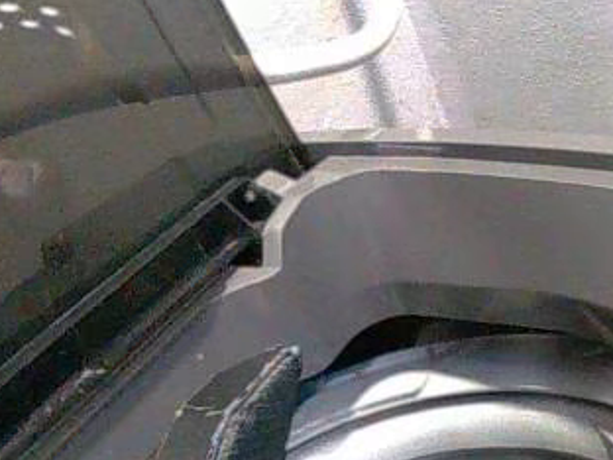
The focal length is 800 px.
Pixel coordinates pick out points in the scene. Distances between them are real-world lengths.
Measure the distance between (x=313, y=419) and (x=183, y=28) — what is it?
221 millimetres

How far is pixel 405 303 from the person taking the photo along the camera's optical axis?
430mm

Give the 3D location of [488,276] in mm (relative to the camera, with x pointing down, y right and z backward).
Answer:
(23, 91, -393)

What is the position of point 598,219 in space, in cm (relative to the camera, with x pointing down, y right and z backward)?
(-0.5, 12.8, -33.7)

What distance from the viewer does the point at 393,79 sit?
760 mm

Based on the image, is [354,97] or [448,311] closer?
[448,311]

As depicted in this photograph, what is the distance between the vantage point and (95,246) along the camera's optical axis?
37.2 cm

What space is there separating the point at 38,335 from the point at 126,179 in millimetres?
79

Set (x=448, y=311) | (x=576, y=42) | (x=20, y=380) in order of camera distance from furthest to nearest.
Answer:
(x=576, y=42), (x=448, y=311), (x=20, y=380)

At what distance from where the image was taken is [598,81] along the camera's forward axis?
27.53 inches

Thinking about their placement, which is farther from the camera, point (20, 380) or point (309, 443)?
point (309, 443)

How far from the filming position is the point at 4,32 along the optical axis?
13.33 inches

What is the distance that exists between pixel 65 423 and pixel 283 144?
0.602 feet

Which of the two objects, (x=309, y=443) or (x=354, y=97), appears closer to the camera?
(x=309, y=443)

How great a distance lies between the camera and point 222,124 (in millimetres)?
417

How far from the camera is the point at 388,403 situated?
0.452 meters

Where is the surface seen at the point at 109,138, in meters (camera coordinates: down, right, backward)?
(-0.040, -0.086, -0.374)

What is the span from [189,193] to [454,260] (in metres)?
0.136

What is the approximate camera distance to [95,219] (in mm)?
372

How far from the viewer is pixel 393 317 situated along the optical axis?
448mm

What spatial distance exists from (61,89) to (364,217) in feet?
0.502

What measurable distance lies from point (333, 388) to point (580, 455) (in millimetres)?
144

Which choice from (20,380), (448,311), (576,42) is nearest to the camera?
(20,380)
